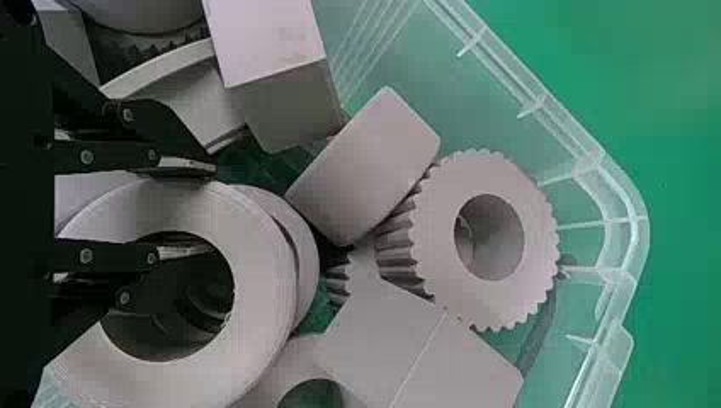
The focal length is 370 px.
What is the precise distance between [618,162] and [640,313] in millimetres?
168

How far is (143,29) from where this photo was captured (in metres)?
0.20

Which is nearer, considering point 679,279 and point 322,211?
point 322,211

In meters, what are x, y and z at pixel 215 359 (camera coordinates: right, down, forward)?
(-0.059, 0.061, 0.146)

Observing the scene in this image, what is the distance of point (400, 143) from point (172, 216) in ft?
0.40

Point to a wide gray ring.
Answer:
(274,272)

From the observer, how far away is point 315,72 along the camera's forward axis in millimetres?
173

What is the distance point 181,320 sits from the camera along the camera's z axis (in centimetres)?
19.4

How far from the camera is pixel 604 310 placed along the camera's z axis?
0.614 feet

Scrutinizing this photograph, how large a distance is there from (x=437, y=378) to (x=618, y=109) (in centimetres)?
43.7

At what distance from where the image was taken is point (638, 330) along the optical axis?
0.38 meters

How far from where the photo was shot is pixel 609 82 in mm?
435

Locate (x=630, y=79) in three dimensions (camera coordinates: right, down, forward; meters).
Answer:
(0.330, -0.158, 0.447)

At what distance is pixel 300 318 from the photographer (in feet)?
0.70

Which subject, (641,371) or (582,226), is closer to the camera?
(582,226)

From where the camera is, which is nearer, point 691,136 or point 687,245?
point 687,245

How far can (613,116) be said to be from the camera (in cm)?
42.7

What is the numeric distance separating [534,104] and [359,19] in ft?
0.37
